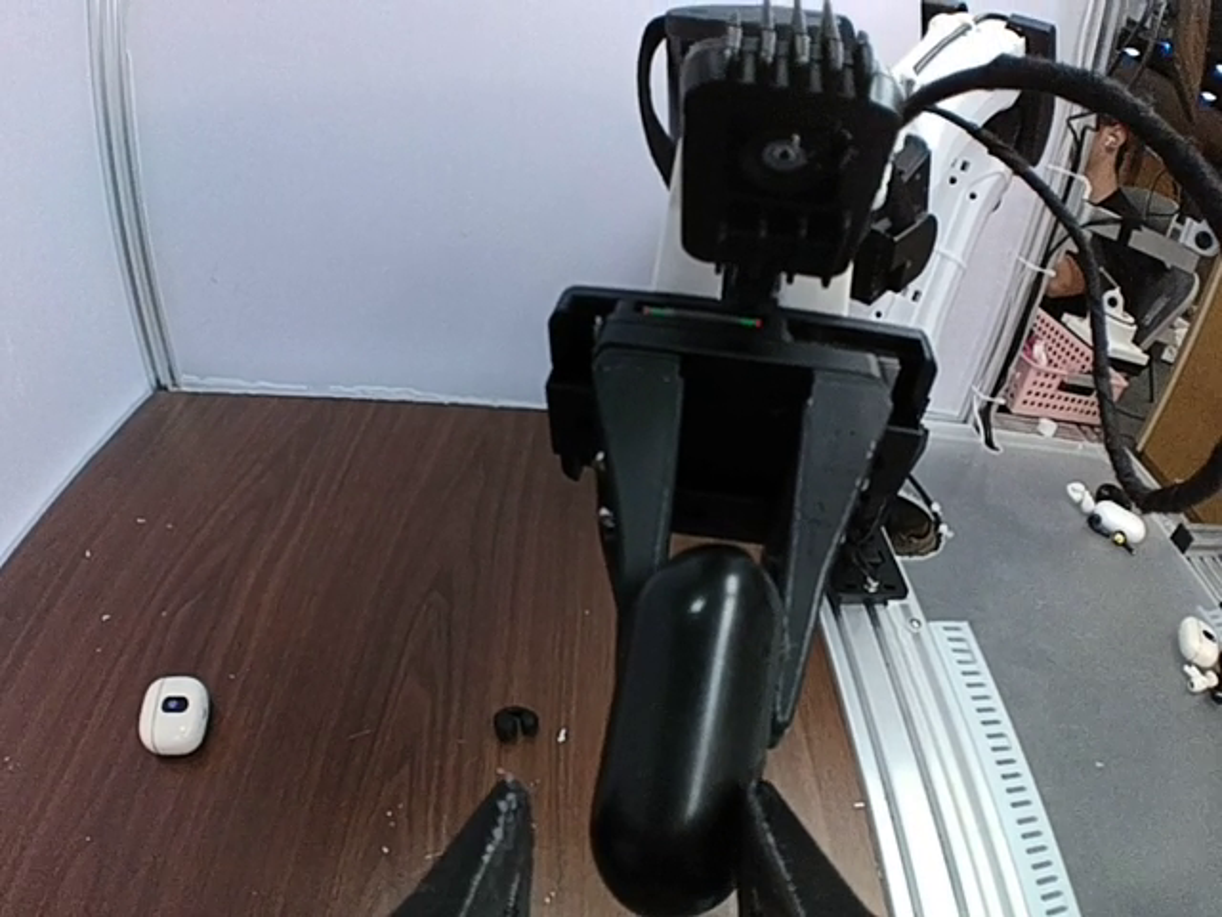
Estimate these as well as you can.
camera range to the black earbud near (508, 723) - 35.4cm
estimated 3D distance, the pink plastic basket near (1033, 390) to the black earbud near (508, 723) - 77.2cm
